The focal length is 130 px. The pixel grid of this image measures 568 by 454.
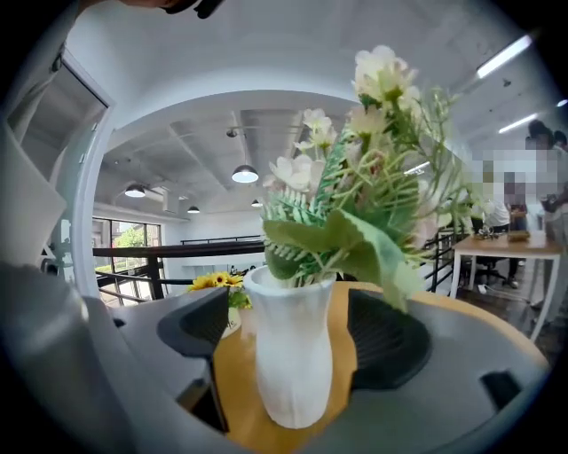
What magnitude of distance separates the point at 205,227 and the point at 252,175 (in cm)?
455.4

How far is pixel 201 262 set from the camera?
4.987 meters

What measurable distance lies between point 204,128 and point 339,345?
3.493 metres

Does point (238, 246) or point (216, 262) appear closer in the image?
point (238, 246)

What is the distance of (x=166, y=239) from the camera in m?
4.846

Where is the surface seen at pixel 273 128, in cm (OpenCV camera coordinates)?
(-24.2, -224.3, 263.1)

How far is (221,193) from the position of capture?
530.9cm

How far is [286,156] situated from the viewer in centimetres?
386.9

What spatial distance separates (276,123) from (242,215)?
3988 millimetres

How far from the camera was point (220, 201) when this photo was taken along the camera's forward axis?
5.368m

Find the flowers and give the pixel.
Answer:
[373,177]

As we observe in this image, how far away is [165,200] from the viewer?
337.8cm

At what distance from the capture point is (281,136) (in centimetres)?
297.4

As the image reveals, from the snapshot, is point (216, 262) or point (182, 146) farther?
point (216, 262)

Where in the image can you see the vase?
(293,355)

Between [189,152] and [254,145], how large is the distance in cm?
170.5

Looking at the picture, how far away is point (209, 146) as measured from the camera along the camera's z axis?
2.801m

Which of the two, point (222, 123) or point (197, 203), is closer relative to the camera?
point (222, 123)

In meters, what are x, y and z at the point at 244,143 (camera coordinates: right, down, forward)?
(-0.963, -2.016, 2.848)
